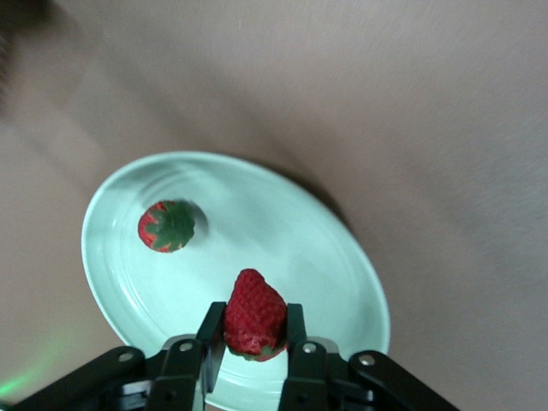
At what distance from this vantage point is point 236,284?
0.156 meters

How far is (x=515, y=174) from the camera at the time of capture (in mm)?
148

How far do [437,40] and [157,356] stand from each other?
165mm

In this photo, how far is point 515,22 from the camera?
12.6 centimetres

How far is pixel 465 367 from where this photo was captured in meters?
0.201

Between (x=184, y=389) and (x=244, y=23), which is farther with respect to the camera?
(x=244, y=23)

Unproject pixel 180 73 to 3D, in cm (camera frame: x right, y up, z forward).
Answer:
(-5.0, 7.1, 17.3)

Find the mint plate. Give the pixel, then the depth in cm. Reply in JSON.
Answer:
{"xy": [333, 257], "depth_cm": 18.9}

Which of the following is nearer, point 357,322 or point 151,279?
point 357,322

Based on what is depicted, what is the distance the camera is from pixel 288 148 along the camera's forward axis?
0.173 metres

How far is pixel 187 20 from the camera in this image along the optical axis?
0.161 m

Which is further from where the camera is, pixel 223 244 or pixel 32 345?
pixel 32 345

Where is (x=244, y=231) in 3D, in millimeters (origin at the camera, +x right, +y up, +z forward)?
(-19, -13, 199)

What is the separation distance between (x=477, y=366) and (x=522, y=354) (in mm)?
26

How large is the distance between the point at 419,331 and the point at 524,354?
0.056 meters

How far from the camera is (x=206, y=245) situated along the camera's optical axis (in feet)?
0.696

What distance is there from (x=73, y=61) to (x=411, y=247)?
0.710ft

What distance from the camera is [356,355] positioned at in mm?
112
